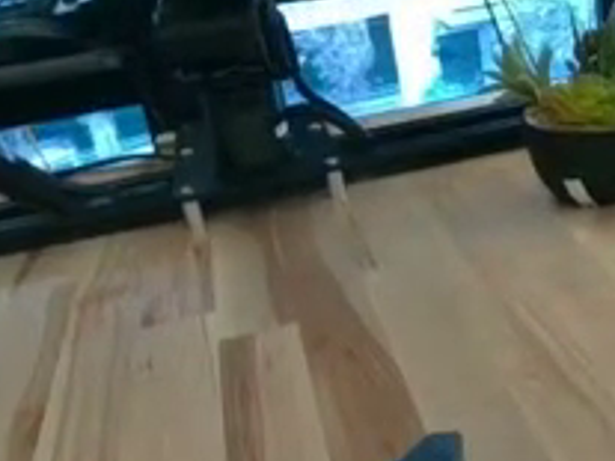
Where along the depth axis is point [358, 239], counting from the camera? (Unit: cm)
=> ~66.2 cm
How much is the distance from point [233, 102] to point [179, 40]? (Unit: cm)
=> ~6.2 cm
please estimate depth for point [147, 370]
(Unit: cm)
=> ~54.6 cm
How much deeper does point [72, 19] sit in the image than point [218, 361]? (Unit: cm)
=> ~60.6 cm
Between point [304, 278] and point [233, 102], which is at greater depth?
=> point [233, 102]
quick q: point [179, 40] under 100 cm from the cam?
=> yes
